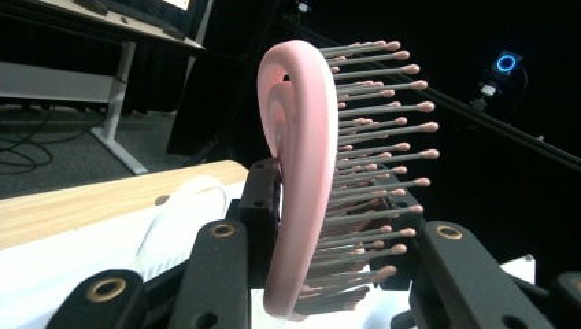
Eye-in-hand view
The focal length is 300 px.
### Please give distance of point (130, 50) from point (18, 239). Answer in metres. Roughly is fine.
1.45 m.

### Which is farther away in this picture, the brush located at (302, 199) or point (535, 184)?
Point (535, 184).

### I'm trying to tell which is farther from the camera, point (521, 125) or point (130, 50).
Point (130, 50).

